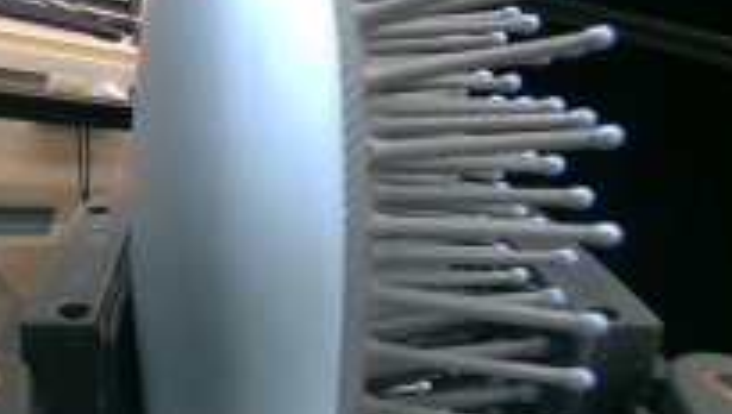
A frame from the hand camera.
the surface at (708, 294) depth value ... 117.6cm.
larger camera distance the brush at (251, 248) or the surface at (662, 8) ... The surface at (662, 8).
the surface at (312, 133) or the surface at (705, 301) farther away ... The surface at (705, 301).
